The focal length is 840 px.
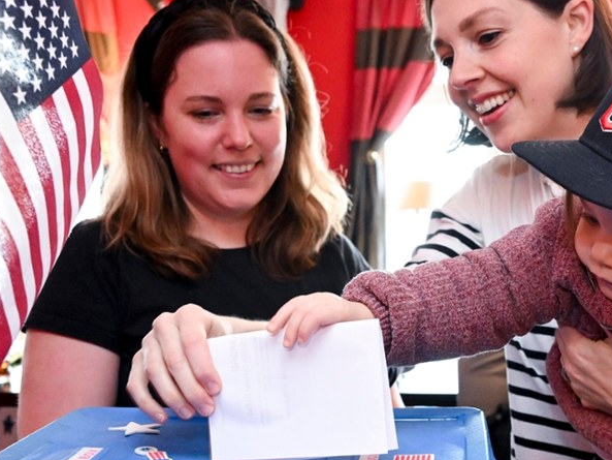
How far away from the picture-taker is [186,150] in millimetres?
1441

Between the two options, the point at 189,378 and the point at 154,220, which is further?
the point at 154,220

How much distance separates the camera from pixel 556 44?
3.76ft

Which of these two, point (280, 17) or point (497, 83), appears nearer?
point (497, 83)

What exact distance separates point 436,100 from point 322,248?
4.65 metres

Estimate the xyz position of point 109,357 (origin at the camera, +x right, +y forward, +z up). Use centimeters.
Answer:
(-30, 134, -20)

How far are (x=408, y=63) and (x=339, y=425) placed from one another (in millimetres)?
5308

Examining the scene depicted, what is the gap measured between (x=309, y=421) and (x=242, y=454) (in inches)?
2.6

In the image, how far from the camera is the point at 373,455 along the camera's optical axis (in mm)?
760

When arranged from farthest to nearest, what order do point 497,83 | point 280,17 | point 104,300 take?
point 280,17, point 104,300, point 497,83

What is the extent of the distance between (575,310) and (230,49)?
2.40 ft

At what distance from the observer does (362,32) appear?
587cm

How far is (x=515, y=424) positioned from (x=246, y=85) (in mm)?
695

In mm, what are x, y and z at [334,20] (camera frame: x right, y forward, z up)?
(207, 5970, 1501)

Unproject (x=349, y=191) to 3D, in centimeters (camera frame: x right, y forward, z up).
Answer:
(30, 584, 27)

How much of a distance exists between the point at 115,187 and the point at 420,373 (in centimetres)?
235

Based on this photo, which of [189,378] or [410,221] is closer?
[189,378]

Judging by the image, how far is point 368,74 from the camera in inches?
231

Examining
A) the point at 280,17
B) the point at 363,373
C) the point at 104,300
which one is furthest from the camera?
the point at 280,17

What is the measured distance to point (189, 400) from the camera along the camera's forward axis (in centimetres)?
78

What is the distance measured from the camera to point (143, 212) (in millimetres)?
1458

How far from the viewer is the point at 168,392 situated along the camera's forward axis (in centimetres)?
80

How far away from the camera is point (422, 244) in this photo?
124cm
